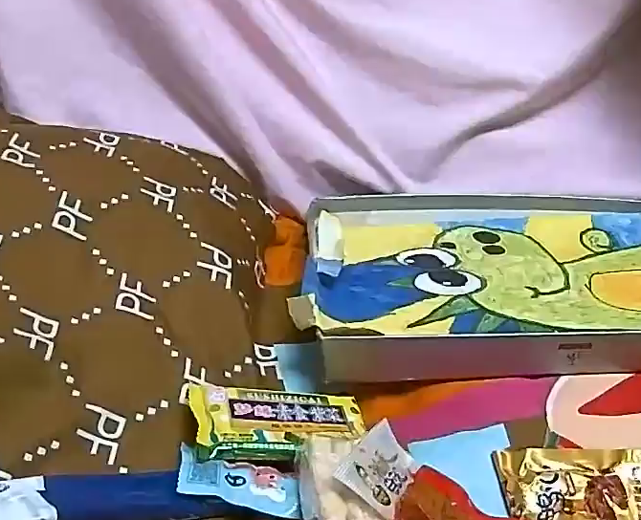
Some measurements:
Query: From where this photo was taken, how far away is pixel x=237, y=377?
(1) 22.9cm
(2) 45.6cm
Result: 2
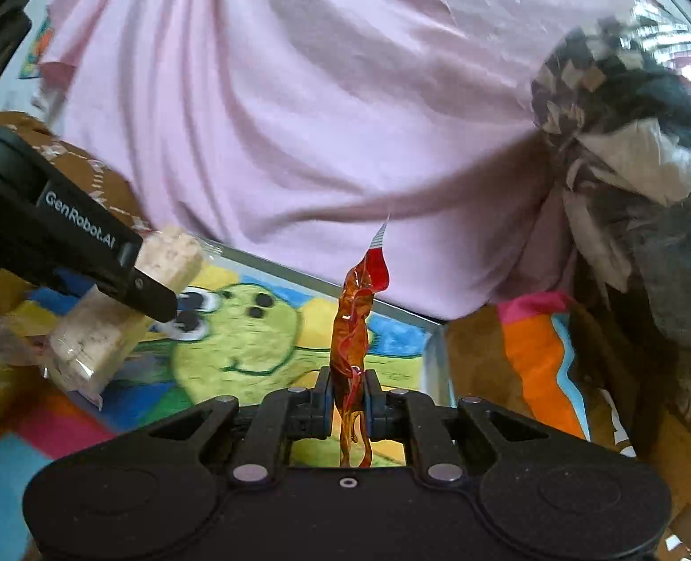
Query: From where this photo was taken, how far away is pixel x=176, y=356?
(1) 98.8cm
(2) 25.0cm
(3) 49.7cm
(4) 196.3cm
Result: 2
